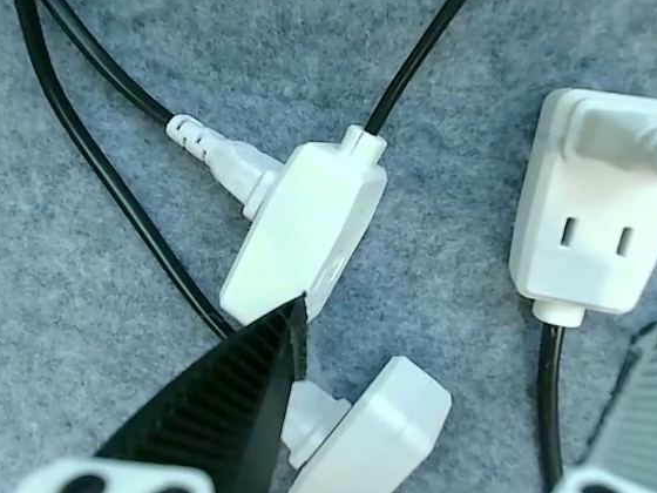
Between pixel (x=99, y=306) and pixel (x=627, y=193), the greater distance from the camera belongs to pixel (x=99, y=306).
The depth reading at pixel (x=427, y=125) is 137 mm.
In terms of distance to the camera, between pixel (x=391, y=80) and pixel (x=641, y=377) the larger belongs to pixel (x=391, y=80).
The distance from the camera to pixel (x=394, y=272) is 148 mm.
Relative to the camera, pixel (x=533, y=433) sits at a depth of 152 mm.
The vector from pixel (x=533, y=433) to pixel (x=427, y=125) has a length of 92 mm.
